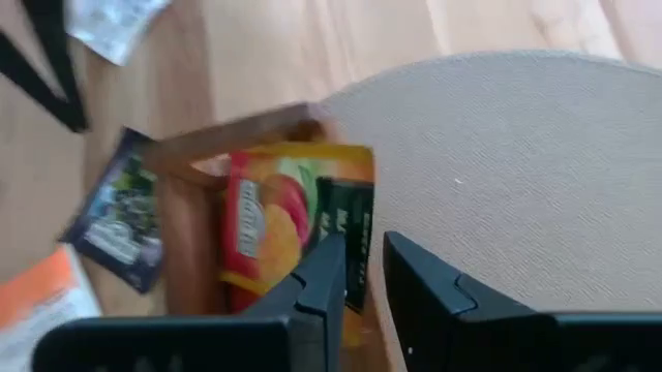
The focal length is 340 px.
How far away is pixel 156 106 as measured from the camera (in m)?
0.206

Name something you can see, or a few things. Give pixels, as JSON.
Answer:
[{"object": "yellow-orange packet", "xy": [267, 223]}]

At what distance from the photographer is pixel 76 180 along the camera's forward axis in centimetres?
20.2

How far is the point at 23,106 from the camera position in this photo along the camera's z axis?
22.0cm

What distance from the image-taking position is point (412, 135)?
180 mm

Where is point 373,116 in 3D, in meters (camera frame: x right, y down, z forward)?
(0.020, -0.039, 0.185)

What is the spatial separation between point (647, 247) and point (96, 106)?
1.028 feet

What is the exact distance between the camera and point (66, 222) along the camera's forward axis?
19.7cm

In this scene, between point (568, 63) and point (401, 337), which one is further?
point (568, 63)

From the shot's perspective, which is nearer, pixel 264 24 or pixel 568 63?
pixel 568 63

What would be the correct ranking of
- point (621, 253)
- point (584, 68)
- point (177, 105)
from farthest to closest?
point (177, 105), point (584, 68), point (621, 253)

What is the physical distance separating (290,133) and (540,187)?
12.7cm

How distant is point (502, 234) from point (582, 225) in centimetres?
3.8

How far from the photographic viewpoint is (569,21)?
182mm

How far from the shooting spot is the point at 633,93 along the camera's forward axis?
0.555 feet

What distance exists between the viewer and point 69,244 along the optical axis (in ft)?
0.627

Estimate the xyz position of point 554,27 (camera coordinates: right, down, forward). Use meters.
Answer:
(0.119, -0.088, 0.183)

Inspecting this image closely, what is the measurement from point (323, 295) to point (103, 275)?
0.587 feet
